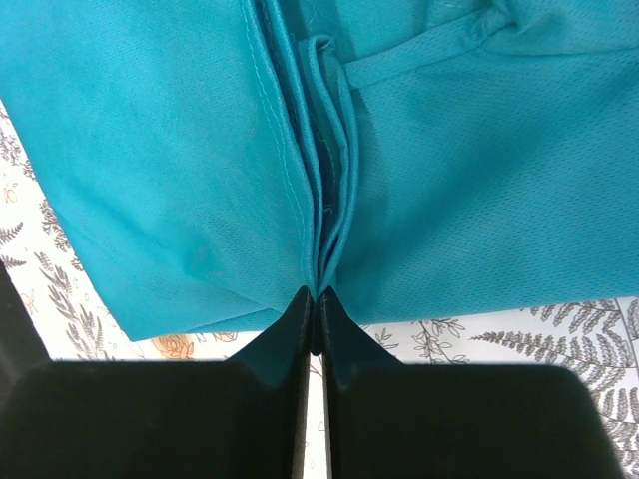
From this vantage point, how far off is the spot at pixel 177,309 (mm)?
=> 197
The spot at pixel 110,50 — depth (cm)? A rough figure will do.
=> 15
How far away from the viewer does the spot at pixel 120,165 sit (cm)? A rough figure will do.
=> 17
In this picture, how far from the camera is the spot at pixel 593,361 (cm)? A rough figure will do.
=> 15
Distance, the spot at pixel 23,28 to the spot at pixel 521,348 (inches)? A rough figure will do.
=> 10
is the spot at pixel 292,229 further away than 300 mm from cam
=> No
